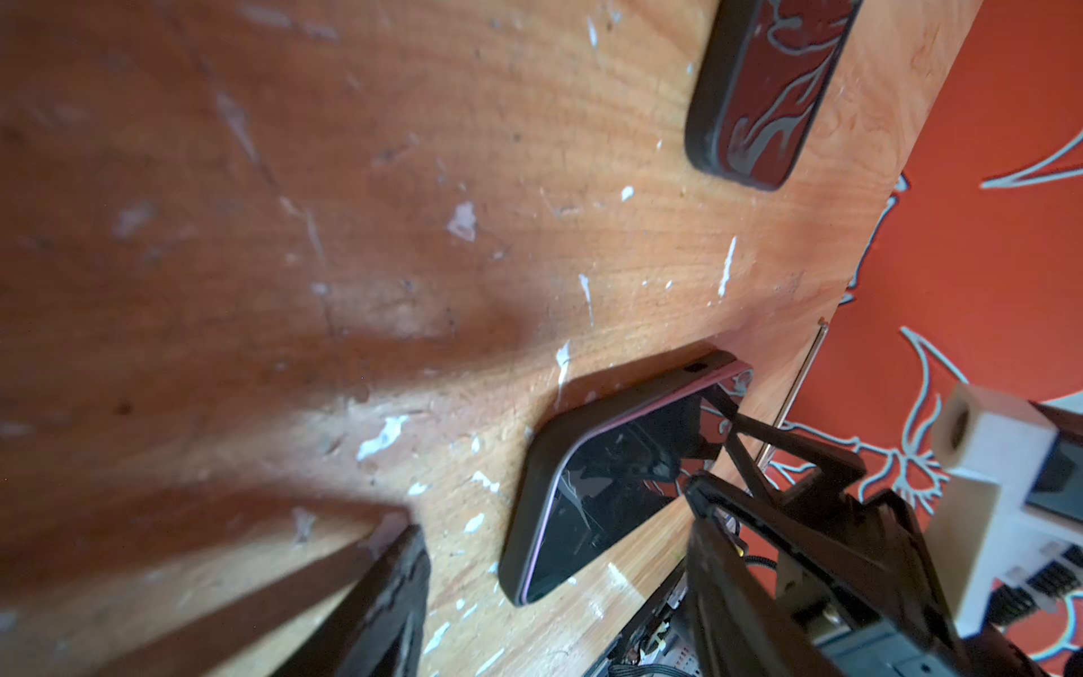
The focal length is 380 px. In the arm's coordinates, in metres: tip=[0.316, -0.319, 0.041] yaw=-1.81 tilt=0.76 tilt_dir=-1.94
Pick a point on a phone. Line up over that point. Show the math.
Phone: pixel (615, 457)
Spot straight below the gripper: (486, 478)
Gap right in the image: about 0.043 m
Gap up in the image: about -0.013 m, ignoring height (the point only appears above the landing spot because of the viewpoint)
Image right, in the arm's axes = (cos(yaw), sin(yaw)) = (cos(-1.81), sin(-1.81)) = (-0.237, -0.972)
Image up, in the arm's axes = (-sin(yaw), cos(yaw)) = (0.972, -0.237)
Move = gap right * image right + gap up * image up = 0.043 * (-0.237, -0.972) + (-0.013) * (0.972, -0.237) = (-0.023, -0.039) m
Goal = tip + move = (0.316, -0.319) + (-0.023, -0.039) = (0.293, -0.358) m
Length of the move = sqrt((-0.023)^2 + (-0.039)^2) = 0.045 m
Lined up before the move (within 0.02 m)? 0.045 >= 0.02, so no
